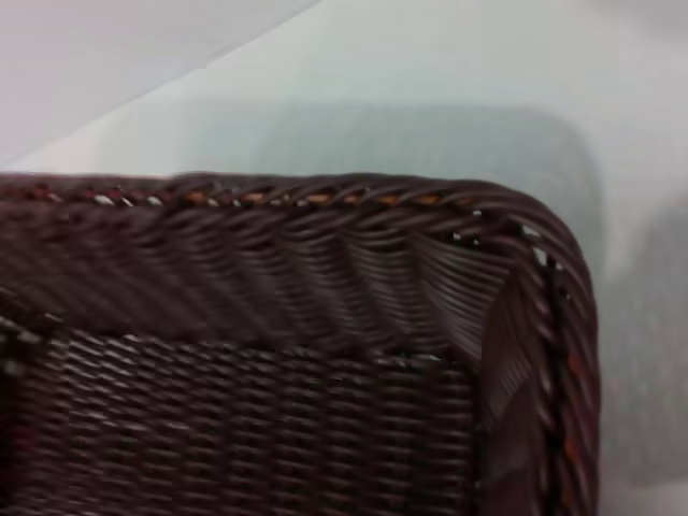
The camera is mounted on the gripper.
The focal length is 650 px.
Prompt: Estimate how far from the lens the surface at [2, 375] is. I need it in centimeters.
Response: Its depth is about 34.5 cm.

